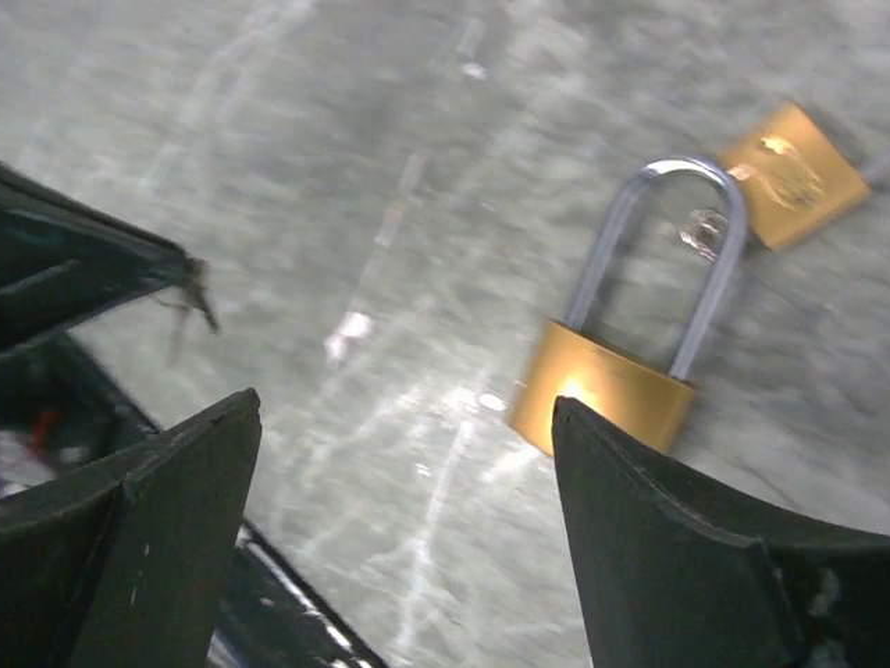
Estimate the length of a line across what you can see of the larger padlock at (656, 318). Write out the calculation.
Actual span ≈ 4.9 cm
Edge pixels: (578, 285), (703, 338)
Span in pixels = √((703 − 578)² + (338 − 285)²) = 136 px
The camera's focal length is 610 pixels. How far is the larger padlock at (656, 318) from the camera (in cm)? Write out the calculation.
Distance = focal length × actual span / span in pixels = 610 × 4.9 / 136 = 22.0 cm
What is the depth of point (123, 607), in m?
0.083
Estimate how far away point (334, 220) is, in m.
0.301
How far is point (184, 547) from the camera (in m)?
0.104
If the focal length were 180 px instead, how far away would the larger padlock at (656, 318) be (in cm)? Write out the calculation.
Distance = focal length × actual span / span in pixels = 180 × 4.9 / 136 = 6.5 cm
